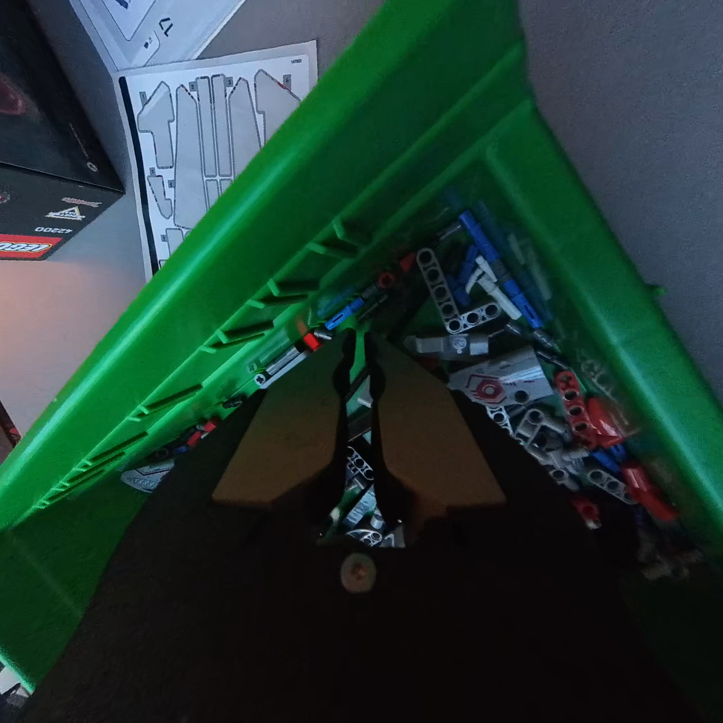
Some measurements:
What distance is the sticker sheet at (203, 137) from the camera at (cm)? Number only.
15.1
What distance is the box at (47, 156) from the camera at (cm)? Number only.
14.0
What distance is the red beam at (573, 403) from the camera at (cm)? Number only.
12.7
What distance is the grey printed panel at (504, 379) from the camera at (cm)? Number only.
12.9
